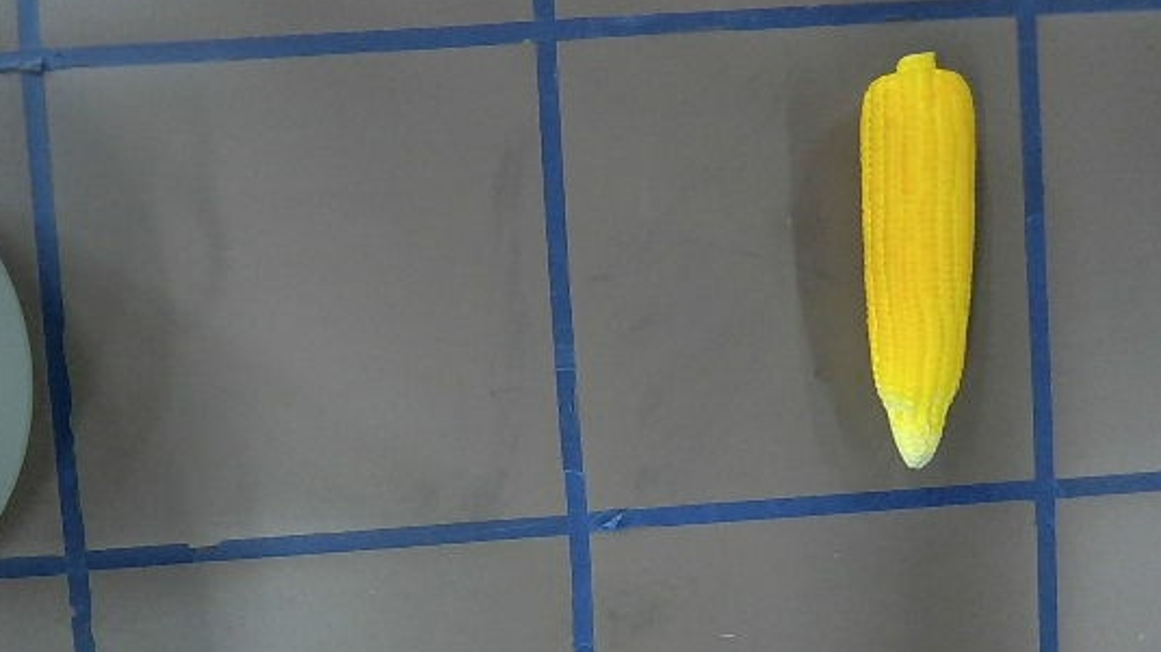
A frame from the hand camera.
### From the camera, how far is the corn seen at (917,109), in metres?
0.444

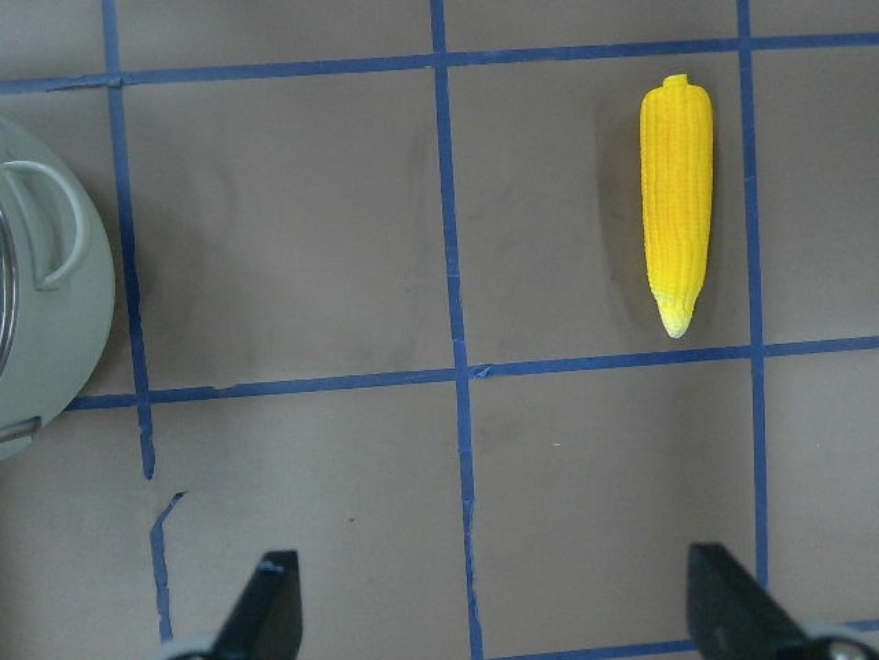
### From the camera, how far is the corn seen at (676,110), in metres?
0.444

